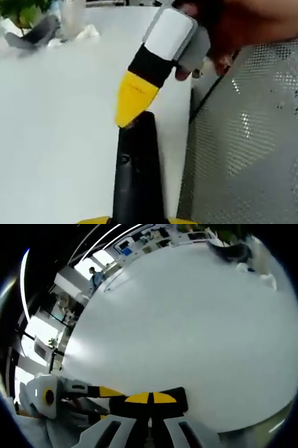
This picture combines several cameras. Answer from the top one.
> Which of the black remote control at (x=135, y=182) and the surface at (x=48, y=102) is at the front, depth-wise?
black remote control at (x=135, y=182)
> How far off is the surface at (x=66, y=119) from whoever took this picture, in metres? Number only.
0.199
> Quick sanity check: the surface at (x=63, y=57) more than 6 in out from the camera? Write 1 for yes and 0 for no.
1
